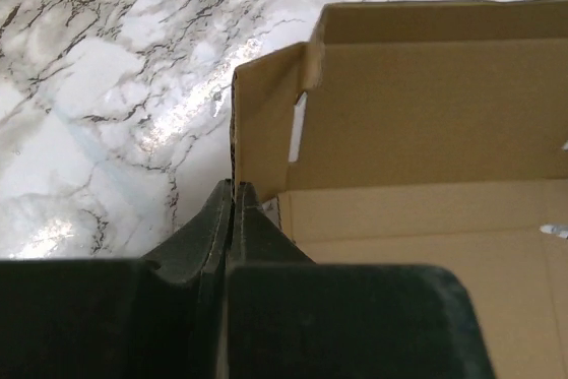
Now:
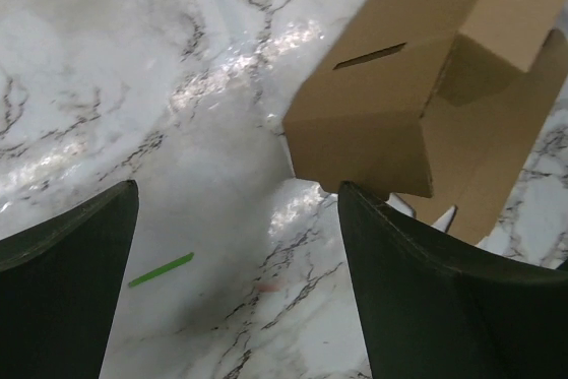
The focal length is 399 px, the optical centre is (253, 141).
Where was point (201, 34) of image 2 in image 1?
[105, 223]
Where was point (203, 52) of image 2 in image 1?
[113, 242]
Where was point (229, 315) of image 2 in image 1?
out of view
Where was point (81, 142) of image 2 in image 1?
out of view
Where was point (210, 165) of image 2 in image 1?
hidden
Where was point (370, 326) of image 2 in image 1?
on the gripper
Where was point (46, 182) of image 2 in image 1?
out of view
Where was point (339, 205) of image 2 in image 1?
on the gripper
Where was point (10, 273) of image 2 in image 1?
on the gripper
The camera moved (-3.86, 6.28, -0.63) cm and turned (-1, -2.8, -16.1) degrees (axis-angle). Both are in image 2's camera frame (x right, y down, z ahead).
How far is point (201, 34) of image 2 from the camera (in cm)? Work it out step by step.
Match in image 1: (105, 223)
Lens distortion: small
Corrected for the turn = (105, 223) rotated by (1, 2.8, 16.1) degrees = (111, 174)
Parallax in y = 174 − 34 = 140 px
Pixels from centre = 174 − 141 = 33 px
Depth = (focal length × move down − pixels from centre × move ahead) / parallax = (399 × 6.28 − 33 × (-0.63)) / 140 = (2505.72 − (-20.79)) / 140 = 2526.51 / 140 = 18.0 cm
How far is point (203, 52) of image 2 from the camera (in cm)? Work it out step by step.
Match in image 1: (113, 242)
Lens distortion: small
Corrected for the turn = (113, 242) rotated by (1, 2.8, 16.1) degrees = (114, 194)
Parallax in y = 194 − 52 = 142 px
Pixels from centre = 194 − 141 = 53 px
Depth = (focal length × move down − pixels from centre × move ahead) / parallax = (399 × 6.28 − 53 × (-0.63)) / 142 = (2505.72 − (-33.39)) / 142 = 2539.11 / 142 = 17.9 cm
